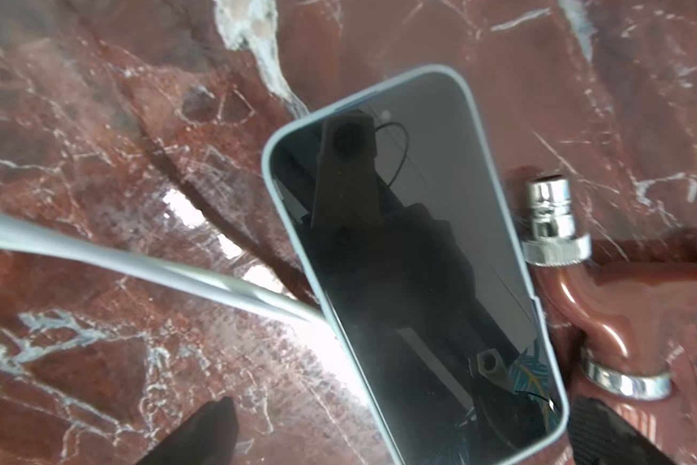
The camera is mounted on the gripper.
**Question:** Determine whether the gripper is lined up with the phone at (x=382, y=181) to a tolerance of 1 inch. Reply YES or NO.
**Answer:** NO

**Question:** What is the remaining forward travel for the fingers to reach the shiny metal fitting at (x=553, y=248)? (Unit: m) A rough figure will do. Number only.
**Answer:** 0.05

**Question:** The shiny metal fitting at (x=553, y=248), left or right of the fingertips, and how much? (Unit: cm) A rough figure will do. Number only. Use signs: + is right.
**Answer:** 5

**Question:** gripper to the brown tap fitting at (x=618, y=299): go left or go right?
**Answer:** right

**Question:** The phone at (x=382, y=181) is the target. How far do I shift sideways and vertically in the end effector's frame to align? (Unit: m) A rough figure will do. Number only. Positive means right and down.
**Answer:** -0.01, -0.04

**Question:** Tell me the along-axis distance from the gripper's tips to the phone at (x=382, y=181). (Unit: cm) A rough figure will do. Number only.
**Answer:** 5

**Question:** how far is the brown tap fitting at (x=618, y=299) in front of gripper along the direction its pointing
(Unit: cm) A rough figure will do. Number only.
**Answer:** 4

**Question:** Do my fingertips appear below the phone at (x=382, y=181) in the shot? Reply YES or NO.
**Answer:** YES

